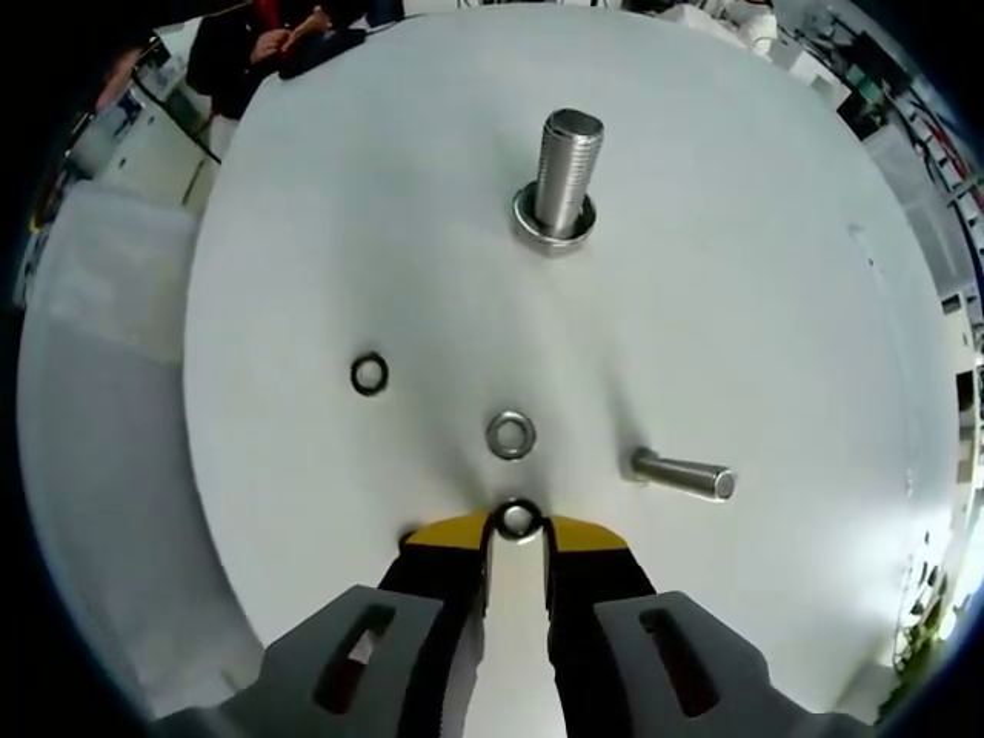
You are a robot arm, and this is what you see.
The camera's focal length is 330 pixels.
1. width of the small washer seen at x=511, y=434?
0.8 in
